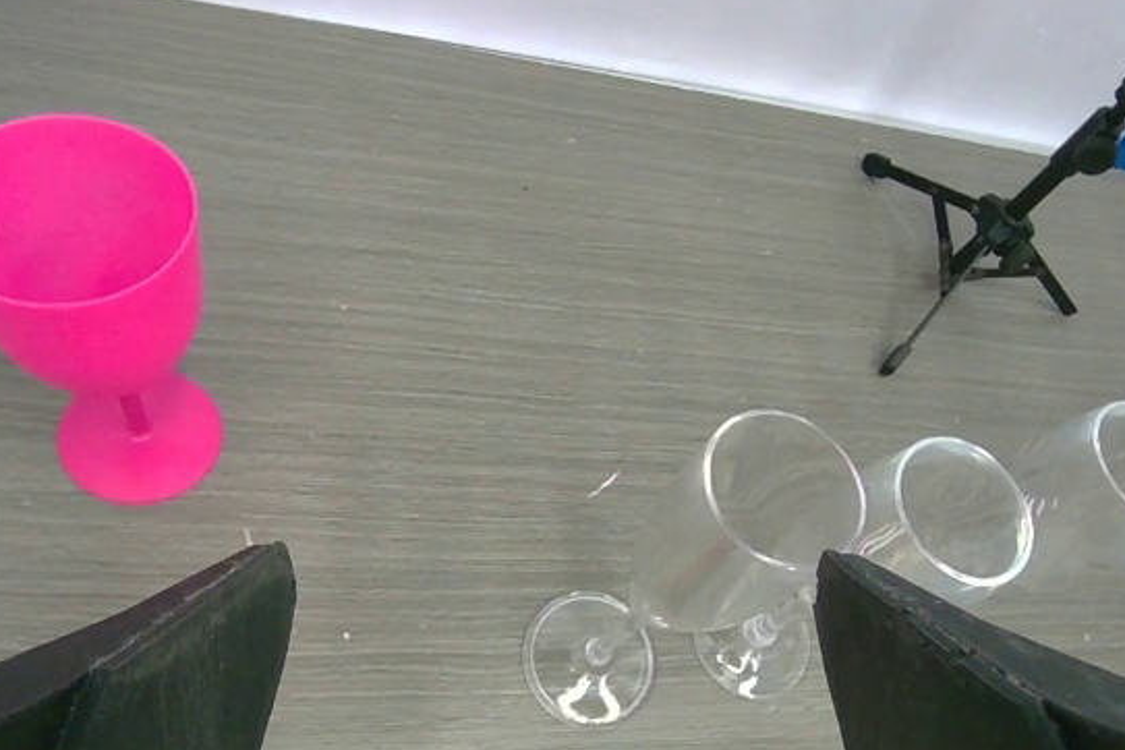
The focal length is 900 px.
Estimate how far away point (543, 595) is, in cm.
45.7
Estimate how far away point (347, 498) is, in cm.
45.3
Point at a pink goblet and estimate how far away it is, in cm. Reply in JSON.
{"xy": [59, 202], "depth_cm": 33.4}
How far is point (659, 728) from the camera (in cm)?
44.2
